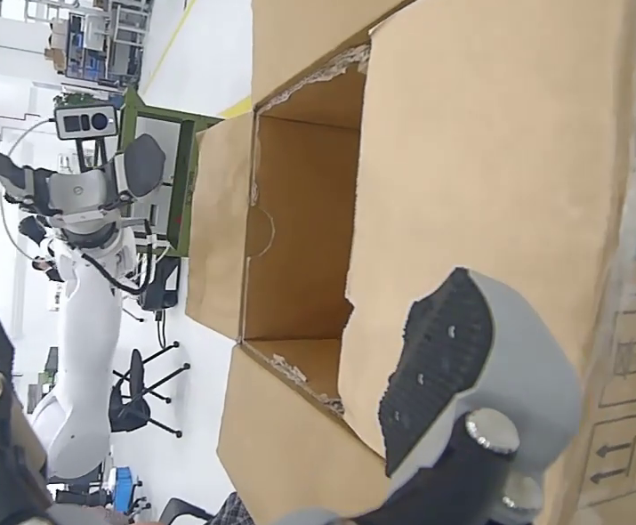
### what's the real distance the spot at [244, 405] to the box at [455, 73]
0.303m

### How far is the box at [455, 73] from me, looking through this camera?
0.202m

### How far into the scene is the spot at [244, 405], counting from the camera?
0.377m

